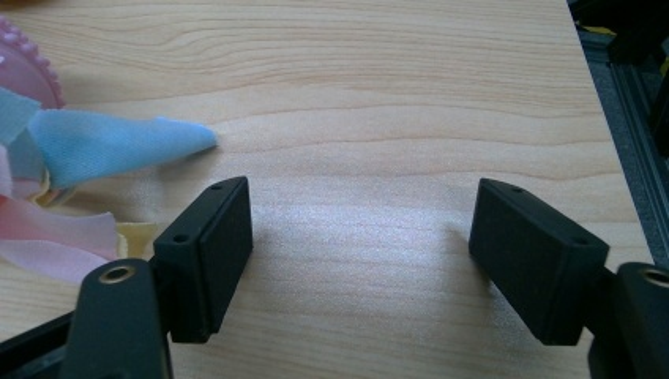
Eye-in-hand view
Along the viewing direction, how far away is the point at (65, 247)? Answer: 78 mm
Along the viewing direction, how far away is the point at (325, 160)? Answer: 119 mm
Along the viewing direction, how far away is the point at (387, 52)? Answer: 144 mm
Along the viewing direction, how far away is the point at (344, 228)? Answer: 107 mm
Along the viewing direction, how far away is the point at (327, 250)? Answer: 104 mm
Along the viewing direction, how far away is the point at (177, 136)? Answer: 109 mm
